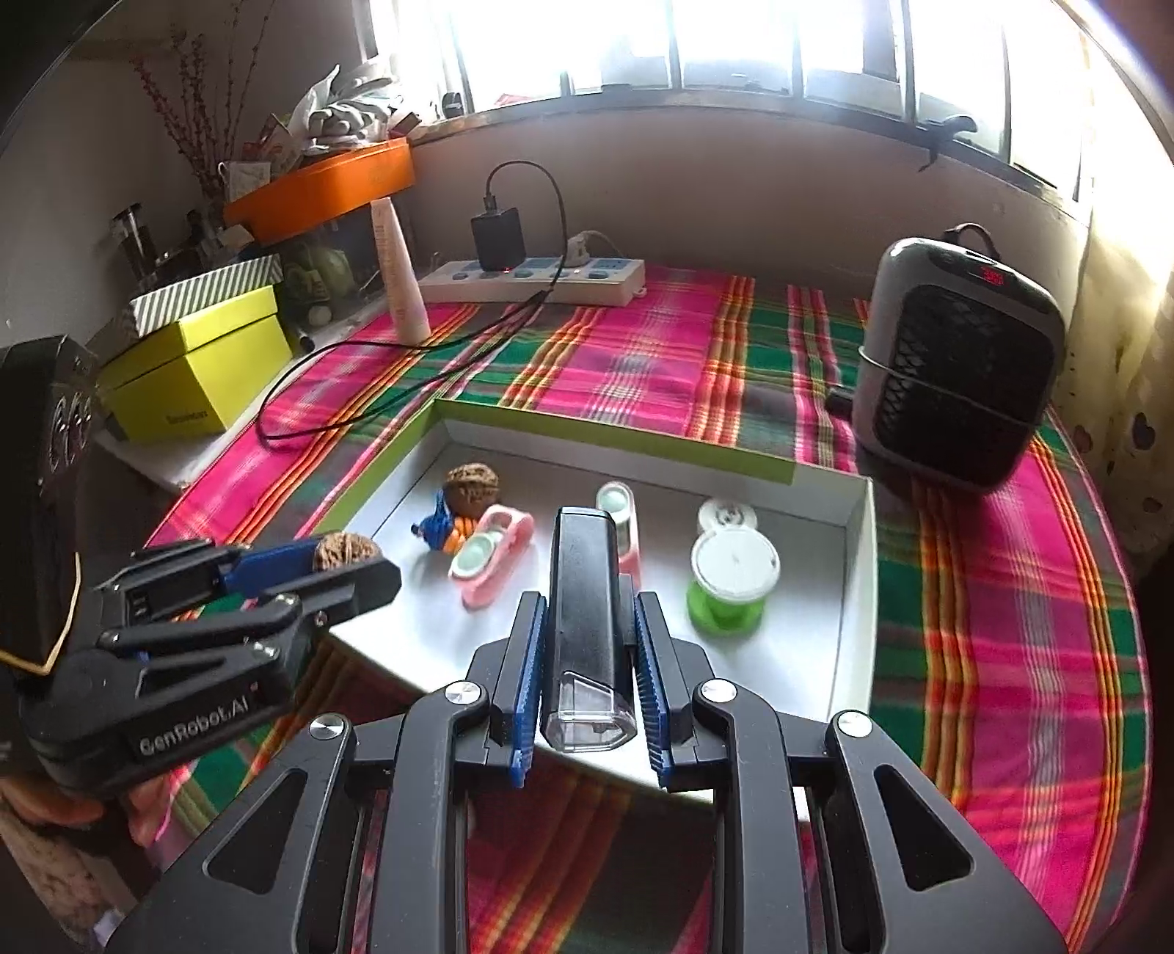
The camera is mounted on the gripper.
Which direction, right or left, would a robot push the black bar @ (585, 610) to get it to the tray @ (855, 588)?
right
If a person carried the black bar @ (585, 610) to the tray @ (855, 588), would they be moving it farther from the camera or closer to the camera?
farther
Is the black bar @ (585, 610) over 2 inches across? Write 1 for yes and 0 for no.
0
